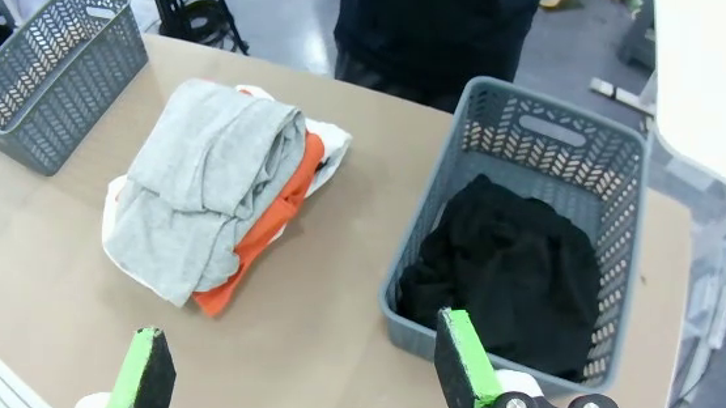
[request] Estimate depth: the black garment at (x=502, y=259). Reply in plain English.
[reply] About 464 mm.
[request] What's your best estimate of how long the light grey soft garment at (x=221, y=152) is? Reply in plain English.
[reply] It's 240 mm long.
